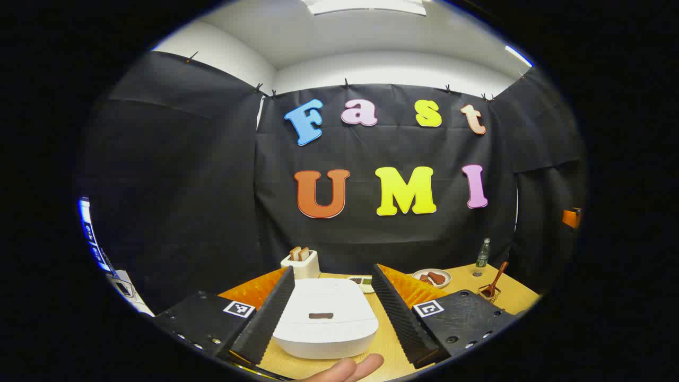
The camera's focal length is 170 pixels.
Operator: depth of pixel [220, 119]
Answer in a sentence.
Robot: The distance between the lens and pixel [220, 119] is 67.0cm.
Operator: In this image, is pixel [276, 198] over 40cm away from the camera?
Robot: yes
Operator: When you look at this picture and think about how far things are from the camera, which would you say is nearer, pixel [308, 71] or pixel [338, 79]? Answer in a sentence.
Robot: Of pixel [308, 71] and pixel [338, 79], the shallower in depth is pixel [338, 79].
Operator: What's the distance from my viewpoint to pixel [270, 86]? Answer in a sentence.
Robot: Pixel [270, 86] is at a depth of 143.5cm.
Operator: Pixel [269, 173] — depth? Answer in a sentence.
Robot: The estimated depth of pixel [269, 173] from the camera is 94.3cm.
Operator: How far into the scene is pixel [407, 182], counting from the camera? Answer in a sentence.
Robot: Pixel [407, 182] has a depth from the camera of 91.1cm.
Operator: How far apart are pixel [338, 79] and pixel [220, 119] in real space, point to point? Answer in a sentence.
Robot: The straight-line distance between pixel [338, 79] and pixel [220, 119] is 86.1cm.
